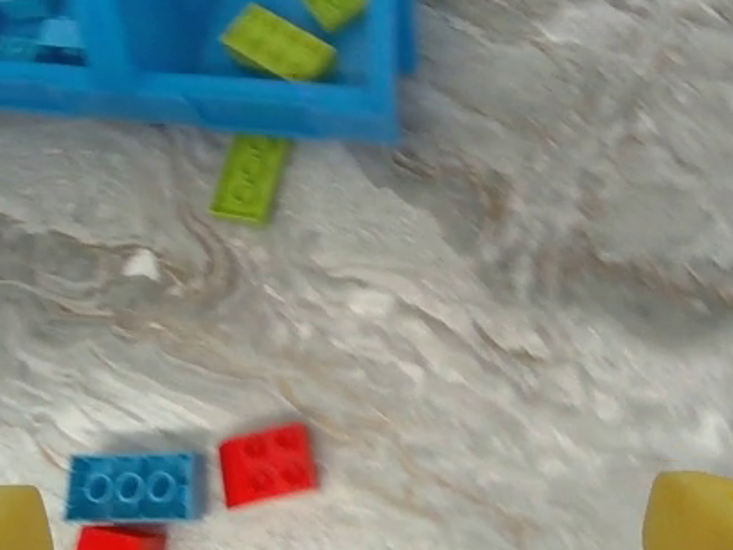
Query: Which direction, left or right, would a camera pan that heads toward the green brick located at (250, 178)?
(A) left
(B) right
Result: A
Query: Relative to the light-blue lego located at (153, 487), is a leftward gripper move in the camera view a move toward or away from it?
(A) away from
(B) toward
Result: B
Query: If I want to set a napkin beside the small red lego located at (270, 462) on the side away from the light-blue lego located at (153, 487), which side of the small red lego located at (270, 462) is that in the image, right or left?
(A) right
(B) left
Result: A
